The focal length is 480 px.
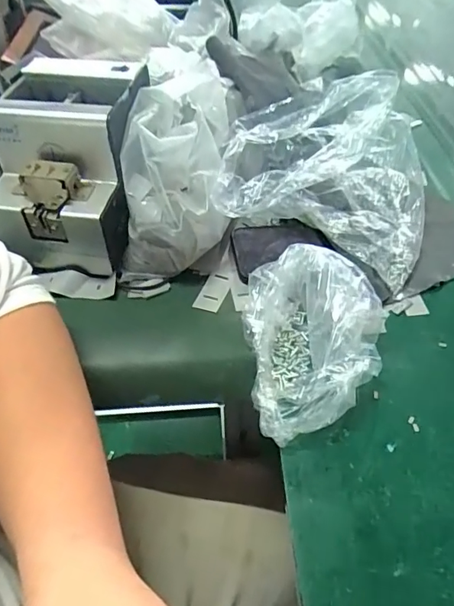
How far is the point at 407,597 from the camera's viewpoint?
30.5 cm

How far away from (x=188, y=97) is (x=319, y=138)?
0.517 ft

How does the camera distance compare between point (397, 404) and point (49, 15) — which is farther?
point (49, 15)

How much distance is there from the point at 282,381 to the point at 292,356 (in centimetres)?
2.7

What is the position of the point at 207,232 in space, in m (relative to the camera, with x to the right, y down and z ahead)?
(-0.019, -0.070, 0.465)

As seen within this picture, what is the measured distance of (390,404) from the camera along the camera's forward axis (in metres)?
0.394

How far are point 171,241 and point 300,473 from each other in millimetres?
231

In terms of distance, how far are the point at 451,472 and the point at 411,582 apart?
85 millimetres

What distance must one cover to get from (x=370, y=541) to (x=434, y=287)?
0.856ft

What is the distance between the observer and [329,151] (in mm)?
450

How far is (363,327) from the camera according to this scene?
42.8 centimetres

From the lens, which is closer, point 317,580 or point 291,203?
point 317,580

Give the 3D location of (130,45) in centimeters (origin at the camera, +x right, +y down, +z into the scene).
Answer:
(-12.1, -32.1, 58.4)

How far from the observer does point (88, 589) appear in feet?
0.713

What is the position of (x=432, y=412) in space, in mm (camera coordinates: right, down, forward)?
(165, 88, 387)

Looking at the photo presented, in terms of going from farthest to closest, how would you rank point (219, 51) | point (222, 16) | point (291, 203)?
point (222, 16) → point (219, 51) → point (291, 203)

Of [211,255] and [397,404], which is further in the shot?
[211,255]

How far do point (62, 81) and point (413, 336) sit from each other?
427mm

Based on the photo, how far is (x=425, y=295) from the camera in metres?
0.475

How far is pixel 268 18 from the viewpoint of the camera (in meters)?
0.676

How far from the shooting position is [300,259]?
0.429m

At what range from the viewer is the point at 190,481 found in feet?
1.639

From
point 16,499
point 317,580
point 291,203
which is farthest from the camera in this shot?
point 291,203
